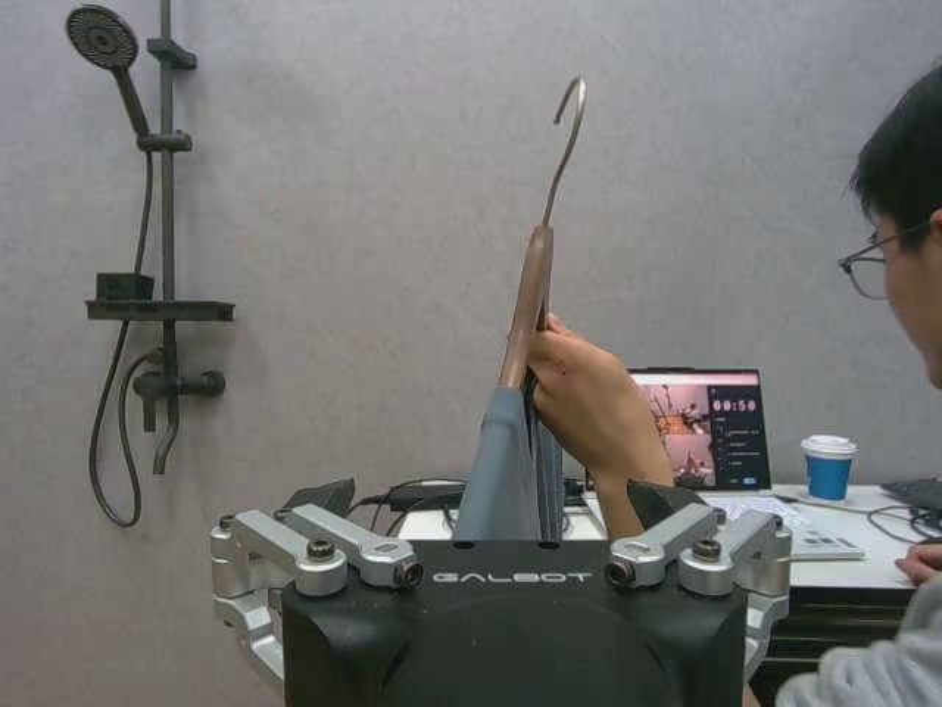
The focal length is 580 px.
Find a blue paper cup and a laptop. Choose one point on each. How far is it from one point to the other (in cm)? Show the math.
Blue paper cup: at (829, 455), depth ≈ 106.9 cm
Laptop: at (704, 408), depth ≈ 108.5 cm
Difference in the image plane ≈ 24.5 cm
Depth difference = 108.5 - 106.9 = 1.6 cm
Straight-line distance = sqrt(difference in the image plane^2 + depth difference^2) = sqrt(24.5^2 + 1.6^2) = 24.6 cm
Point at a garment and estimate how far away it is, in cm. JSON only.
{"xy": [891, 673], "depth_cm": 31.7}
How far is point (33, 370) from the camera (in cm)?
134.8
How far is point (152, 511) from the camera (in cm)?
134.8
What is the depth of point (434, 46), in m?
1.26
